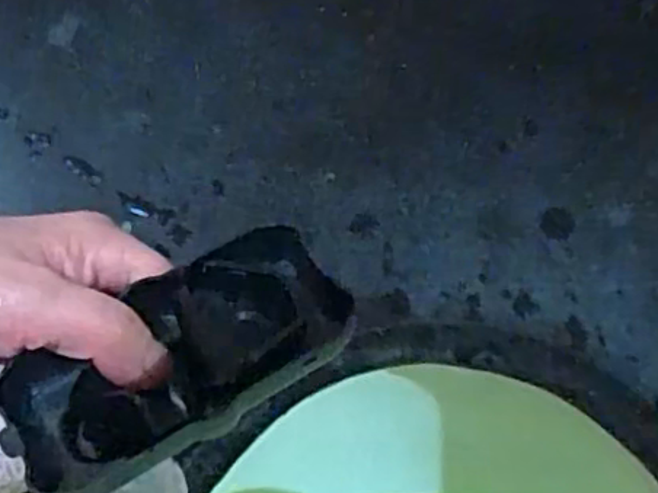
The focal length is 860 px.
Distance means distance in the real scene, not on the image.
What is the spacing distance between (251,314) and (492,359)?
6.45 inches

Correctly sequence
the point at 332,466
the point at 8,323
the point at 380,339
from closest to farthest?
1. the point at 8,323
2. the point at 380,339
3. the point at 332,466

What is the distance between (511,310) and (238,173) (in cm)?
14.7

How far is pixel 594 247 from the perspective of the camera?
1.411 feet

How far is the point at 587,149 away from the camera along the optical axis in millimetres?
455

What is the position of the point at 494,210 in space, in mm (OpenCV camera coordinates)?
(81, -18, 433)

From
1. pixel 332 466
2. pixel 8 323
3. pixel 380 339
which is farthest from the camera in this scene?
pixel 332 466

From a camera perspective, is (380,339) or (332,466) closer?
(380,339)

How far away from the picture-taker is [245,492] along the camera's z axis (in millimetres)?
440

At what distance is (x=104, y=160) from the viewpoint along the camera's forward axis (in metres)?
0.42

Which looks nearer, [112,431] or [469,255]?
[112,431]

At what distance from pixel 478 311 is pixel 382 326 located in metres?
0.05

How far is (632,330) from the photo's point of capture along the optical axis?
0.41 m

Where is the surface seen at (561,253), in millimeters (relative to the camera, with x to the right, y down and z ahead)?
(111, 3, 426)

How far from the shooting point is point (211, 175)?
1.387ft

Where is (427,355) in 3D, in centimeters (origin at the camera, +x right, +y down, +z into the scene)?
(4.5, 5.1, 41.0)

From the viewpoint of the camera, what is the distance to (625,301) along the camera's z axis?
42.0 centimetres

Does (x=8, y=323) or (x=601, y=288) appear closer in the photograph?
(x=8, y=323)

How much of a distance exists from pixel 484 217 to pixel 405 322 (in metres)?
0.07

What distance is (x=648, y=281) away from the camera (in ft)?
1.40

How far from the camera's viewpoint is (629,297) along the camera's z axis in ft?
1.38

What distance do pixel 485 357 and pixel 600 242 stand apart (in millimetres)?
83

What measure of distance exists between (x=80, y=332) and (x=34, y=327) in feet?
0.04
